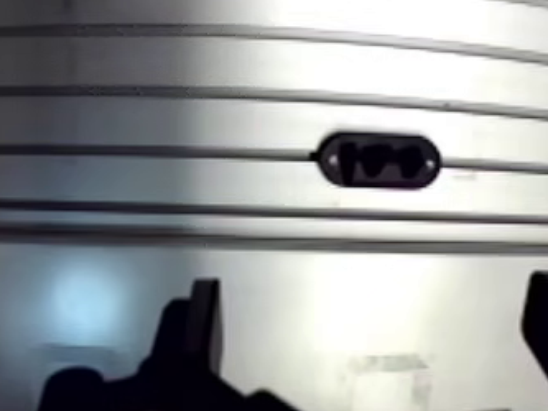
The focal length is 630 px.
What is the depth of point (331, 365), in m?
0.59
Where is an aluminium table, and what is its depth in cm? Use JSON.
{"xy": [227, 66], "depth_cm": 48.8}
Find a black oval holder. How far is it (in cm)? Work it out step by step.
Location: (380, 160)
Edges: (313, 157), (441, 163)
Apparent size = √((441 − 313)² + (163 − 157)²) = 128 px
True size ≈ 10.8 cm
Distance from the camera = focal length × true size / apparent size = 630 × 10.8 / 128 = 53.2 cm
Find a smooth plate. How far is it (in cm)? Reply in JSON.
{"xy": [278, 298], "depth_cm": 55.6}
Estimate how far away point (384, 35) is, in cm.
48.4
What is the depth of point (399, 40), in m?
0.49
